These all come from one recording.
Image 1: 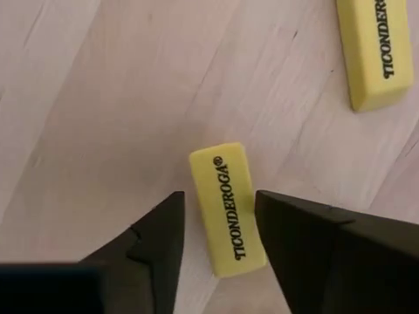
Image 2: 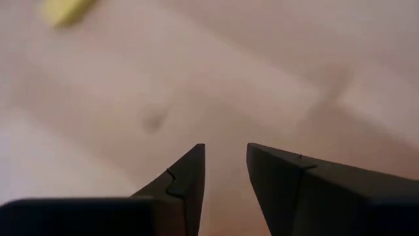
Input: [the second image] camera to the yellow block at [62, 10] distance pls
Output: 17cm
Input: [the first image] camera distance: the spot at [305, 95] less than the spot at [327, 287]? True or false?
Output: false
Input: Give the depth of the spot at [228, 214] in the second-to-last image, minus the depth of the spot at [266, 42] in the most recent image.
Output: -6cm
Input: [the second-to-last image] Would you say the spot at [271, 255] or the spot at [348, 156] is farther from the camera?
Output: the spot at [348, 156]
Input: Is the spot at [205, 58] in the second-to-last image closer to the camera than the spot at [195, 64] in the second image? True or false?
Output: true
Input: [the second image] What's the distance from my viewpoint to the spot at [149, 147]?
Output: 18cm
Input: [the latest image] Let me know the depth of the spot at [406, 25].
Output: 16cm
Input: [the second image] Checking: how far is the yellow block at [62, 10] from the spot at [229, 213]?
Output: 22cm
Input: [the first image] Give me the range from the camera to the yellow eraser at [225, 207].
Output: 11cm
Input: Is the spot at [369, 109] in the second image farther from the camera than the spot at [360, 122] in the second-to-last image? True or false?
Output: true
